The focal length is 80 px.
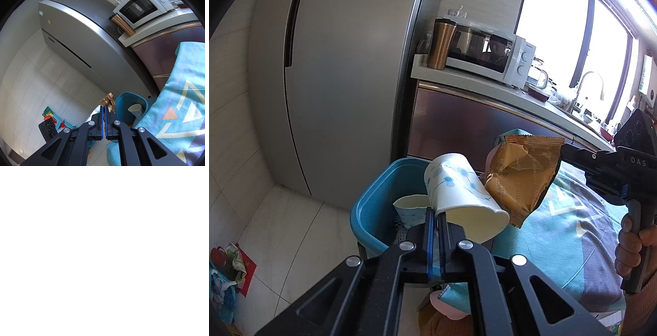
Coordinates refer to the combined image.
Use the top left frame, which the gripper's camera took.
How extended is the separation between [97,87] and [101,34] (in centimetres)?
109.0

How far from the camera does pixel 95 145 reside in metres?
1.113

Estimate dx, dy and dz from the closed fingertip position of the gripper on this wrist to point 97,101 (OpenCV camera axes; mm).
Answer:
(-109, 218, 1338)

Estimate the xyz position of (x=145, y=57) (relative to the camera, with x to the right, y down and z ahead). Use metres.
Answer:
(0.307, -0.228, 0.482)

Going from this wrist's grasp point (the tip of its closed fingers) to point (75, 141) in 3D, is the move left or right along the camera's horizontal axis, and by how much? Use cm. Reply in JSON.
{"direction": "left", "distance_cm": 2.4}

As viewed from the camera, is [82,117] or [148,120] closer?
[148,120]

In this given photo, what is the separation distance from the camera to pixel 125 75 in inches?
26.64

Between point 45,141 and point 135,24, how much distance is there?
0.855m

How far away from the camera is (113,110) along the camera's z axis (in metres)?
0.147

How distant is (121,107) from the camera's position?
1.324ft

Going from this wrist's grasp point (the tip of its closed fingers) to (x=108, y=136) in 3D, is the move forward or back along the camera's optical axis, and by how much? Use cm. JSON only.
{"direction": "back", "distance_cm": 6.2}

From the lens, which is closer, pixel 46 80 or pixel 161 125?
pixel 161 125

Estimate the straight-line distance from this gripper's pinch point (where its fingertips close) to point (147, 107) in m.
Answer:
0.173

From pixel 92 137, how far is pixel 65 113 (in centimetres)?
133.6

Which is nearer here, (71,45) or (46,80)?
(71,45)

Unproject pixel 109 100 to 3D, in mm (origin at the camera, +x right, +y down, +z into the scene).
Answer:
(12, 23, 154)

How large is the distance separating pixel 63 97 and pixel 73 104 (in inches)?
8.20

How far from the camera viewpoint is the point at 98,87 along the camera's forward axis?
4.847 feet

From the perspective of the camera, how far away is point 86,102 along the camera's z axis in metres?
1.377

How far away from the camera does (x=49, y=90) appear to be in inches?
42.49

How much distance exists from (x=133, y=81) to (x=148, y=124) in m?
0.589

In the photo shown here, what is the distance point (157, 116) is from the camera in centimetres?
13.5

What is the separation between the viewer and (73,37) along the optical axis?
551mm

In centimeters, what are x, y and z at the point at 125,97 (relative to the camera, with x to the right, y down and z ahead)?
(11.3, 4.5, 38.3)

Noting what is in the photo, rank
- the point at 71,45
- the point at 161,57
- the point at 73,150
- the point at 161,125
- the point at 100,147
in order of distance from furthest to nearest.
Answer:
the point at 100,147, the point at 71,45, the point at 161,57, the point at 161,125, the point at 73,150

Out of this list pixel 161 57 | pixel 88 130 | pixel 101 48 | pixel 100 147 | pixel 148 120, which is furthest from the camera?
pixel 100 147

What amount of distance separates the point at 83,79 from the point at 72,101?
0.438 m
